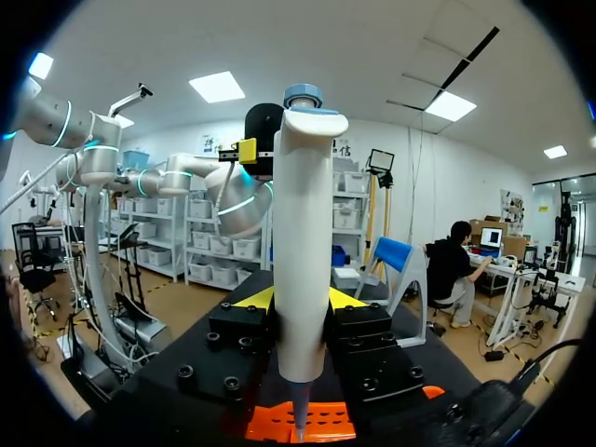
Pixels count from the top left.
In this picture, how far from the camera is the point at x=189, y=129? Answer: 290 centimeters
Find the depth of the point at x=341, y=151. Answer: 272 centimeters
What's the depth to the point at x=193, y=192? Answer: 267 centimeters
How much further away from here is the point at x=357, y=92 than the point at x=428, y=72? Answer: 72 centimeters
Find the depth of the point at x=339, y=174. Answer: 224 centimeters
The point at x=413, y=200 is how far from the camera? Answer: 263 centimeters
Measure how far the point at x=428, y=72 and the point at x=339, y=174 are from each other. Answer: 164 centimeters
